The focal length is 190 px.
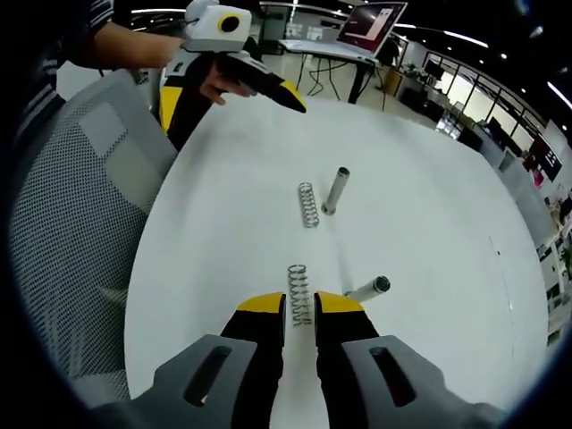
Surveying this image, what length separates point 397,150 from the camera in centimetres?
33.6

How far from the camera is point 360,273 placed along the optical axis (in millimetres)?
167

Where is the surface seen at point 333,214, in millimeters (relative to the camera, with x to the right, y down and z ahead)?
(44, 3, 207)

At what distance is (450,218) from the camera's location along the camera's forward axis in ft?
0.782

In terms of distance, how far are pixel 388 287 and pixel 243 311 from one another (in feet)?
0.284

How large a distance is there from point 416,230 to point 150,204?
34.9 centimetres

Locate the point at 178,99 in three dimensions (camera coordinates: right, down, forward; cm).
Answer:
(-9.3, -9.0, 11.1)

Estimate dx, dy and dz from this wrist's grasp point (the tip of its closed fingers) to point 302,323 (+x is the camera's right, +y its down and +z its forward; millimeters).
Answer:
(3, 28, 7)

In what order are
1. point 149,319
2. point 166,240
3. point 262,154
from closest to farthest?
point 149,319
point 166,240
point 262,154

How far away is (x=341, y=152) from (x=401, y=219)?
0.143 m

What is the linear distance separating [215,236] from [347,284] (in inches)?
5.17

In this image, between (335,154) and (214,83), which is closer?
(214,83)

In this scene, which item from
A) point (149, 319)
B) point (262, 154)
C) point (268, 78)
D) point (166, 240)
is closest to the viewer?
point (149, 319)

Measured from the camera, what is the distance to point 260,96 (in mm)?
417

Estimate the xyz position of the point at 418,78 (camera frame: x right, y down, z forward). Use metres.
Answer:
(3.078, -3.305, 3.009)

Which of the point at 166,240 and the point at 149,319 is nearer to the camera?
the point at 149,319

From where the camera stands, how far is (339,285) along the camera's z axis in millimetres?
157

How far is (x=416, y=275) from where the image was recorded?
17.0 centimetres

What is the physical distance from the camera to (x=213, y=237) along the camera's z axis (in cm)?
17.0

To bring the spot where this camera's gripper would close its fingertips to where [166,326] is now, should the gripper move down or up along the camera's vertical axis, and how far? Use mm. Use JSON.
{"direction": "down", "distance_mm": 34}

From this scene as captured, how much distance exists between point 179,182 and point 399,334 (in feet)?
0.974

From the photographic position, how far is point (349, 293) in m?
0.151

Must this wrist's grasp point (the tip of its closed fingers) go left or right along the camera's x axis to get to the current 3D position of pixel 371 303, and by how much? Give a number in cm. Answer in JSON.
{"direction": "right", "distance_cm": 6.7}

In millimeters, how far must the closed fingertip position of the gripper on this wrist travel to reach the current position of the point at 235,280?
59

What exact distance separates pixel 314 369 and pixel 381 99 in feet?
14.649

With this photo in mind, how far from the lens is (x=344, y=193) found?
23.0cm
